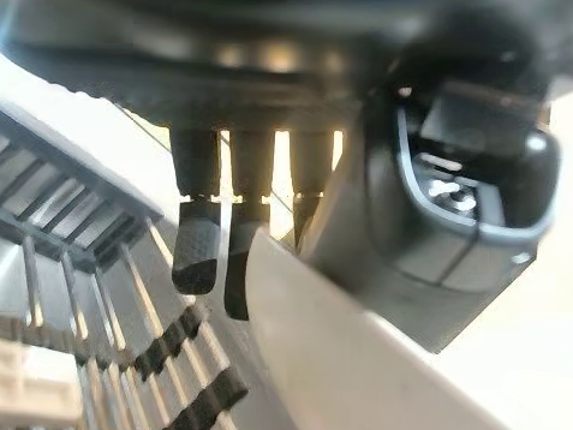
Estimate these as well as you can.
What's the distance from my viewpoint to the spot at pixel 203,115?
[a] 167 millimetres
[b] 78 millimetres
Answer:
b
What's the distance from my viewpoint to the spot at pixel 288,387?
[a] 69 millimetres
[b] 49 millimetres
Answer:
a
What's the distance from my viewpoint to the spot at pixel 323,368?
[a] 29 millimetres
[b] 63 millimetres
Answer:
b
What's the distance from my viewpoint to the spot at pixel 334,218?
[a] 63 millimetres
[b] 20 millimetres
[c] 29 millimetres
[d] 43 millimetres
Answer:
a
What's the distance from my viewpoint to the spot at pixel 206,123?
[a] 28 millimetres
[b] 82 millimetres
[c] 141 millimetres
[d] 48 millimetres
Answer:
b
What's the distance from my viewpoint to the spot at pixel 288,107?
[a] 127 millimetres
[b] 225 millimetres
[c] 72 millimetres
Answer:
c
